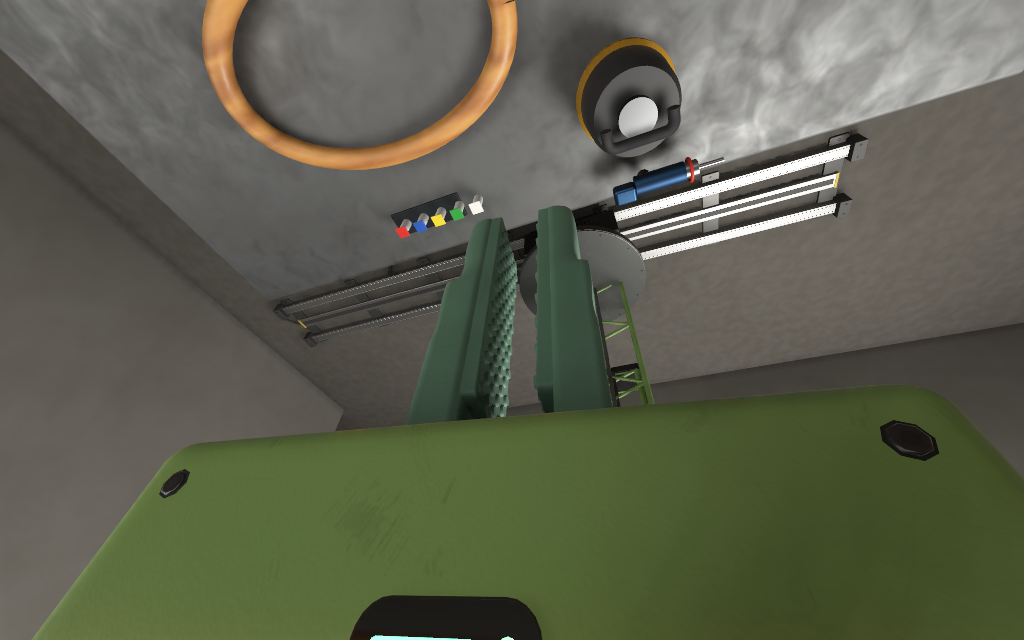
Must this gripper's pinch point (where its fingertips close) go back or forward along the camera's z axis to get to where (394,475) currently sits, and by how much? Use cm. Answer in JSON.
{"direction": "back", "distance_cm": 9.2}

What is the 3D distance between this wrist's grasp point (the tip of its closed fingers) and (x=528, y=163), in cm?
59.2

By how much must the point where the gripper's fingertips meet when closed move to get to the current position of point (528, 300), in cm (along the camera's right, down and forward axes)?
(6.2, -4.2, 141.1)

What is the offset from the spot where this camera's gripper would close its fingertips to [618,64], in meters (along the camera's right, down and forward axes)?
(0.136, -0.303, 0.361)

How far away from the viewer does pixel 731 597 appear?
3.3 centimetres

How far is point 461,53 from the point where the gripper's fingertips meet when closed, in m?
0.570

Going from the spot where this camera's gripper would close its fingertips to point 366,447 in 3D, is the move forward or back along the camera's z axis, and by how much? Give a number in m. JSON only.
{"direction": "back", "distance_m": 0.088}

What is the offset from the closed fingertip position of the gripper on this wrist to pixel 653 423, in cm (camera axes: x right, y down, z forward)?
(1.1, 5.1, -9.5)

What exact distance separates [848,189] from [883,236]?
0.325m

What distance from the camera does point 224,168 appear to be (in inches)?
28.12

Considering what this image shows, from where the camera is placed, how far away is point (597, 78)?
52.9cm

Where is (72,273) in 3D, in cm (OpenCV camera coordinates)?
(-175.9, -18.6, 150.2)

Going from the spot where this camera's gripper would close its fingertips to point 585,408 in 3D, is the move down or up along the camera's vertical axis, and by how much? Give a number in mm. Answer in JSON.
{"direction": "down", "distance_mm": 54}

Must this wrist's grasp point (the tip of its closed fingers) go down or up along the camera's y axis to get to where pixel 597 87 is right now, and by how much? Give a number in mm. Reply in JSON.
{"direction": "up", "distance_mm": 283}

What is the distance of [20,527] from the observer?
1.245 m

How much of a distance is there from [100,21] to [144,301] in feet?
5.246

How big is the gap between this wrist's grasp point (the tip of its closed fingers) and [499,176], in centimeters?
60.3

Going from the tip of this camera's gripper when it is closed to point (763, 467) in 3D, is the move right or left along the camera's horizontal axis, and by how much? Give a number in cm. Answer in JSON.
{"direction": "right", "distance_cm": 2.0}

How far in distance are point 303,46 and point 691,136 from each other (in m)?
0.634

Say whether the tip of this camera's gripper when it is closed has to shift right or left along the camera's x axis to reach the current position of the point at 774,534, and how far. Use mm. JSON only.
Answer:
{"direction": "right", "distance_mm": 18}
